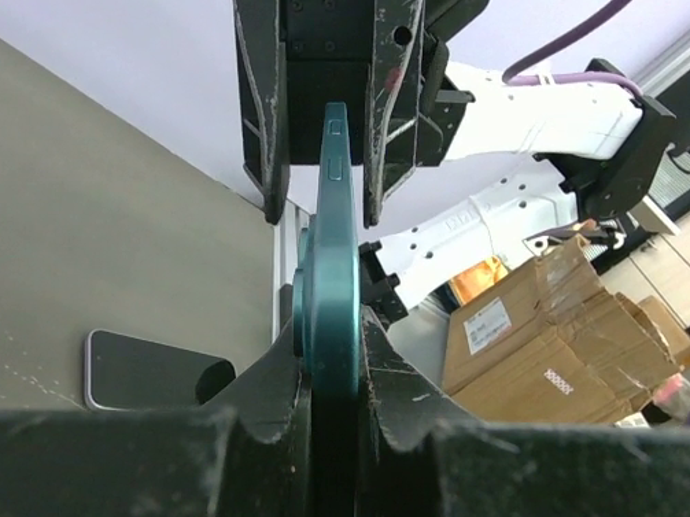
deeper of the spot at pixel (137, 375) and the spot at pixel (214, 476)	the spot at pixel (137, 375)
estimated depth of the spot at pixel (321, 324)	3.3 inches
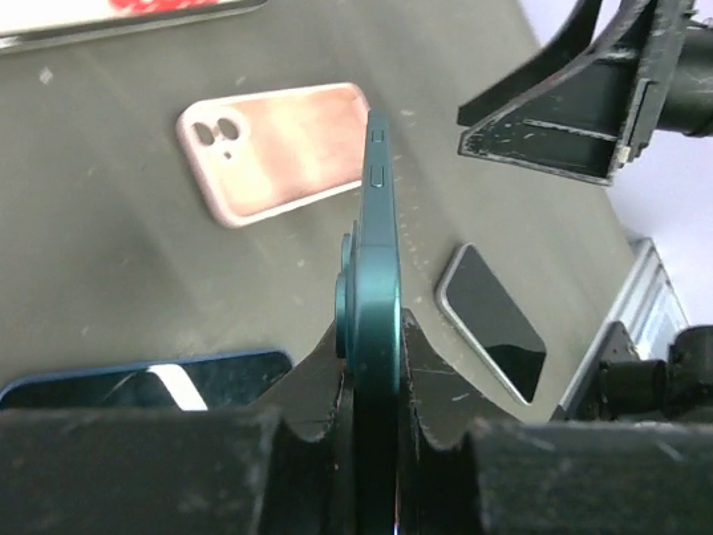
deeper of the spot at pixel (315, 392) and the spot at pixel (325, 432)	the spot at pixel (315, 392)
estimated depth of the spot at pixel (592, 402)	20.5 inches
